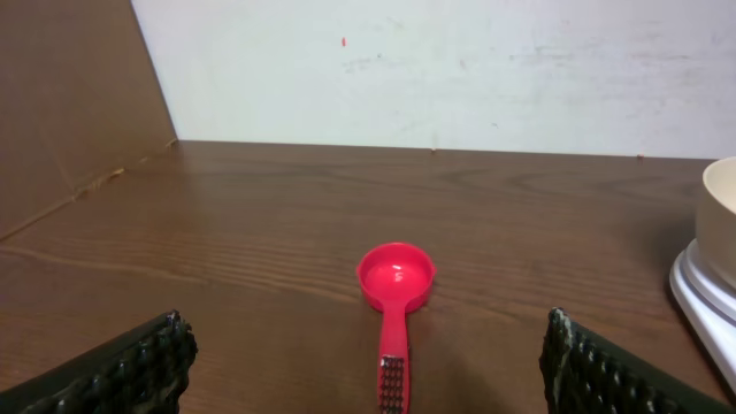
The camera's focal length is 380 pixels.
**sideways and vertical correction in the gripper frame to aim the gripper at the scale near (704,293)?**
0.242 metres to the right, 0.102 metres down

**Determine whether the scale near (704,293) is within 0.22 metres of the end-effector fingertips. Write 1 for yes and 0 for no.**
0

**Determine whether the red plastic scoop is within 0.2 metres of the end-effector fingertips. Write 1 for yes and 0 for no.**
0

